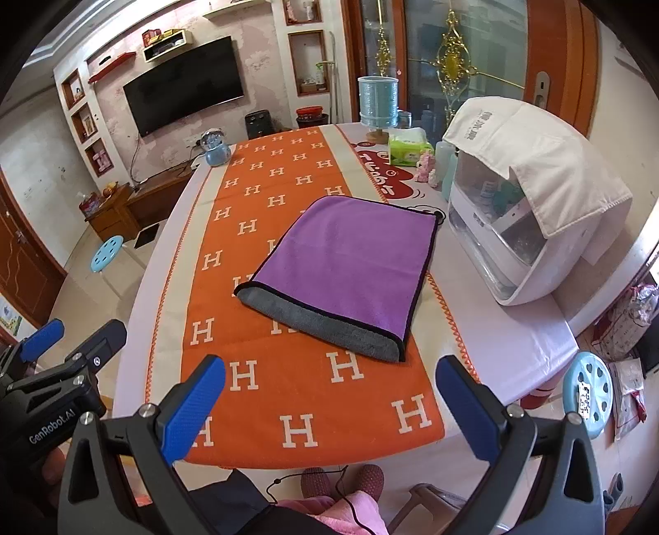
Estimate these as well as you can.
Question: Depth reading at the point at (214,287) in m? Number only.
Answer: 0.45

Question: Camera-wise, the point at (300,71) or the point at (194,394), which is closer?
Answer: point at (194,394)

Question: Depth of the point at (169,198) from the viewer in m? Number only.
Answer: 1.90

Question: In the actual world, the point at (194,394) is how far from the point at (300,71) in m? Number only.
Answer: 2.39

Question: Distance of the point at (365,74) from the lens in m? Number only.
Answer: 1.22

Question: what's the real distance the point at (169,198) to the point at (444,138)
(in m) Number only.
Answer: 2.36

